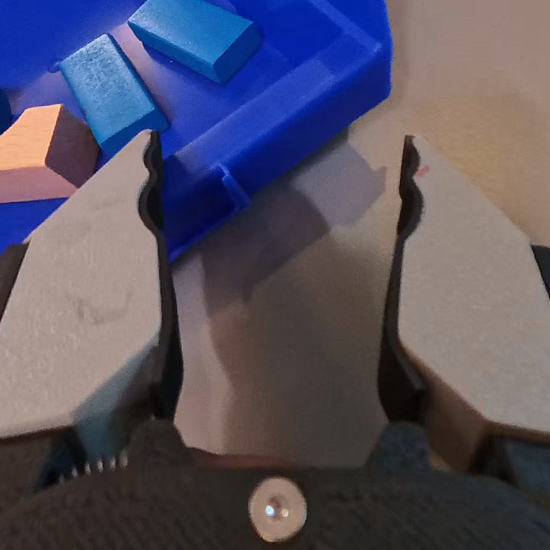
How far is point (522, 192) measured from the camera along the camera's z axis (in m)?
0.16

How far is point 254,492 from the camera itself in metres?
0.06

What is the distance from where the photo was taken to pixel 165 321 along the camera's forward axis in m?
0.08

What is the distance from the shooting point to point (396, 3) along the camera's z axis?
0.20 m

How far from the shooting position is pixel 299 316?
0.561 feet

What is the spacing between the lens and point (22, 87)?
0.780 ft

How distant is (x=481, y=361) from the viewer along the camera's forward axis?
73 millimetres

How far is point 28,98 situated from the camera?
0.767 feet
